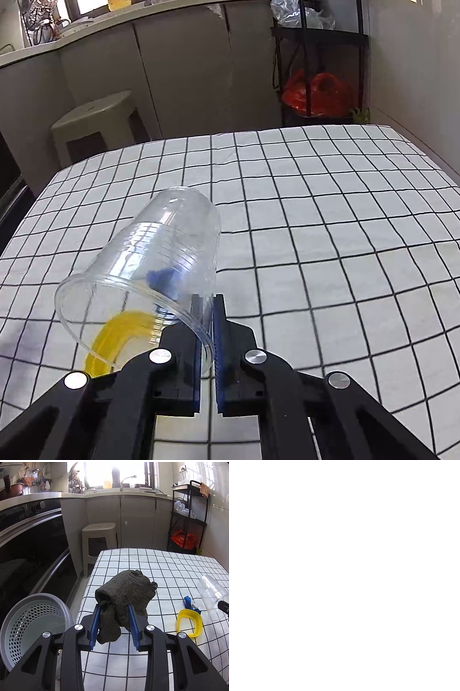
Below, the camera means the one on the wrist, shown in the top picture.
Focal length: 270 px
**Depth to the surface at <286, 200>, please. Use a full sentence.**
The camera is separated from the surface at <286, 200> by 295 mm.

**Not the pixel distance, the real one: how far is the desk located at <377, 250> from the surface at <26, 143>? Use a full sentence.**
The desk located at <377, 250> and the surface at <26, 143> are 954 mm apart.

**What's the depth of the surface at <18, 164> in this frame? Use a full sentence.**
From where the picture was taken, the surface at <18, 164> is about 619 mm away.

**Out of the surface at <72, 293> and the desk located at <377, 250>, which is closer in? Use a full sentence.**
Of the surface at <72, 293> and the desk located at <377, 250>, the camera is closer to the surface at <72, 293>.

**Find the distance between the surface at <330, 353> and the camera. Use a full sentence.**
The image puts the surface at <330, 353> at a depth of 166 mm.

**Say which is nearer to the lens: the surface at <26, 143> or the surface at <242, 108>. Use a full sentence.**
The nearer to the camera, of the surface at <26, 143> and the surface at <242, 108>, is the surface at <26, 143>.

